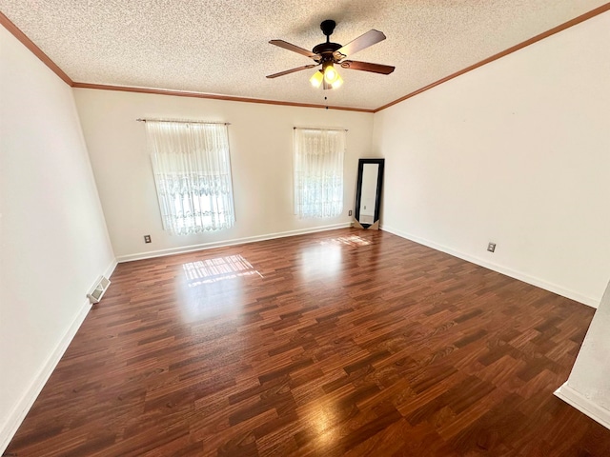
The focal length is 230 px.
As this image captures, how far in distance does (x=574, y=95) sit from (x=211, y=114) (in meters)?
4.07

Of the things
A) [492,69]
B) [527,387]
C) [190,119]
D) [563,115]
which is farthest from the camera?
[190,119]

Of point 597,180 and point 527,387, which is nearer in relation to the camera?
point 527,387

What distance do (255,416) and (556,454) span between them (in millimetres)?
1468

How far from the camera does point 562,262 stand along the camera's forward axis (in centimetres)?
232

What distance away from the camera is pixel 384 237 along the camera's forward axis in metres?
4.25

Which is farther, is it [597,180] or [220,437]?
[597,180]

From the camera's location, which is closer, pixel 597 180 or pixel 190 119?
pixel 597 180

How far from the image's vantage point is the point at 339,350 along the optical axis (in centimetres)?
171

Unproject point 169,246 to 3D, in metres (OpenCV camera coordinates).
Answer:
(-2.10, 0.27, 3.58)

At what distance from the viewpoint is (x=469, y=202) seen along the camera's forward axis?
10.2 feet

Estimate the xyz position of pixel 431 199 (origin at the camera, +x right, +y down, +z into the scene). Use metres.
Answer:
(1.98, -0.46, 3.64)

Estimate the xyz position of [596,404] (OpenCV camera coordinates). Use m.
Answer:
(1.57, 0.95, 1.25)

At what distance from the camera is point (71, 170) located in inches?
94.6

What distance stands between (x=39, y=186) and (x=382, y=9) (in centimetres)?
294

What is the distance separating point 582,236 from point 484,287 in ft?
3.04

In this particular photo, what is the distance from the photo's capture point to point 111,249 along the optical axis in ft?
10.5

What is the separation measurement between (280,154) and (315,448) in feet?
12.2

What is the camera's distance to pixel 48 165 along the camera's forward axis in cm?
197

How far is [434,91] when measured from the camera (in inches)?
132

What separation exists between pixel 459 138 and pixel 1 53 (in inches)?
175

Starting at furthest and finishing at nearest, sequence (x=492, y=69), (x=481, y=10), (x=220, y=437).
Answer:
1. (x=492, y=69)
2. (x=481, y=10)
3. (x=220, y=437)

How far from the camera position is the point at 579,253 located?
2.20 metres
